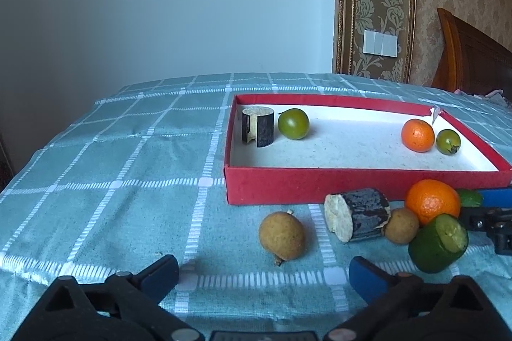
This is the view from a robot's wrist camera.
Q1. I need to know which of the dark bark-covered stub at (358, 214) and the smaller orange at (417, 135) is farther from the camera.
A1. the smaller orange

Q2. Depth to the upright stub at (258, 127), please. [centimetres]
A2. 26.1 cm

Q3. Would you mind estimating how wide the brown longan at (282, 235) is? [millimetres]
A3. 26 mm

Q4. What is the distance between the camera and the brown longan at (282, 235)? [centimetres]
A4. 14.8 cm

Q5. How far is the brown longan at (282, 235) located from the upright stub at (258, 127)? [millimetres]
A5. 145 mm

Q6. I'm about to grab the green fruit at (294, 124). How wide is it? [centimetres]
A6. 3.4 cm

